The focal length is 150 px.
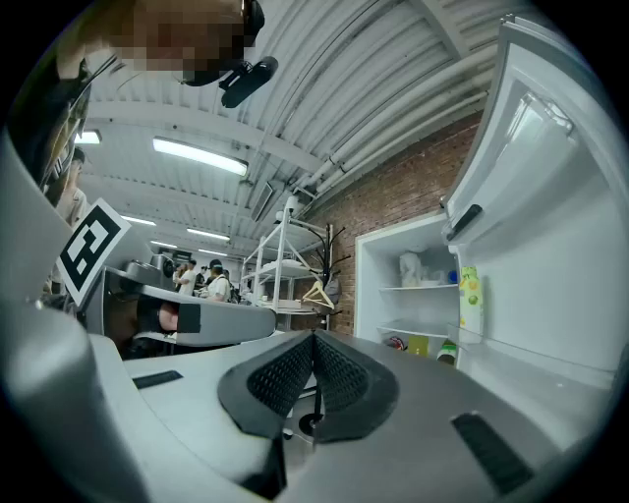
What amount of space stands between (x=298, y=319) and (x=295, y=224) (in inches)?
64.84

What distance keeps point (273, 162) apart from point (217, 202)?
1888mm

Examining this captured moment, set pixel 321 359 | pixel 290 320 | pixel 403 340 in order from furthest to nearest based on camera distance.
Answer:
pixel 290 320 > pixel 403 340 > pixel 321 359

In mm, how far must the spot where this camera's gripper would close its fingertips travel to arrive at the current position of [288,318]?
2821

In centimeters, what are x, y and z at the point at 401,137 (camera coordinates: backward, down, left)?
(-100.2, -103.6, -77.4)

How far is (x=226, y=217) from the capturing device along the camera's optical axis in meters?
3.548

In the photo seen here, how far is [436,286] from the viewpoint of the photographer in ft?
1.721

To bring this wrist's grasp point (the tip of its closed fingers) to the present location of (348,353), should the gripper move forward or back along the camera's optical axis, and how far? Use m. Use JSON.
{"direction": "back", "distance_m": 0.031}

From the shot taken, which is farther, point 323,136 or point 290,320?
point 290,320

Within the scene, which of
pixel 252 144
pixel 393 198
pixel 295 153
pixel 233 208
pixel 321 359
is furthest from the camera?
pixel 233 208

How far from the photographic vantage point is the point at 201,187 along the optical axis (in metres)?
2.459

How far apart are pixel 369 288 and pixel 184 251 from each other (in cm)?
524.5

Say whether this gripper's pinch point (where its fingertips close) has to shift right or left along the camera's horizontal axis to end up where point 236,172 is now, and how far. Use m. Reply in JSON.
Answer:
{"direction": "left", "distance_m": 0.986}

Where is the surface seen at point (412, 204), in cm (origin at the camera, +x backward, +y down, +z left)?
(-106.5, -40.5, -81.1)

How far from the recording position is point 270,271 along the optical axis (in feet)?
5.844

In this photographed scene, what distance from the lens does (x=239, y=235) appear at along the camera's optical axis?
432.0cm

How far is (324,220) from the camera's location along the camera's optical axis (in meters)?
2.116

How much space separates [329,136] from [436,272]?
1798 millimetres

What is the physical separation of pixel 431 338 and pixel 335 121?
2.091m

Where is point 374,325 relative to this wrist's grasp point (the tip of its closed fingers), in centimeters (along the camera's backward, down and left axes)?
(-58.8, 32.0, -32.2)

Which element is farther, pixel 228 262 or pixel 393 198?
pixel 228 262

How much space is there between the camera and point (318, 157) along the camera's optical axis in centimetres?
183.3

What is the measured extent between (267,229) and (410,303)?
3672mm

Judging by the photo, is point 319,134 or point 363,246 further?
point 319,134

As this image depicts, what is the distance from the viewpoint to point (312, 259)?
2.219m

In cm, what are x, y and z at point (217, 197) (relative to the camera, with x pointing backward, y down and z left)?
(-285.6, -124.5, 214.3)

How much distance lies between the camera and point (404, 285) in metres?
0.740
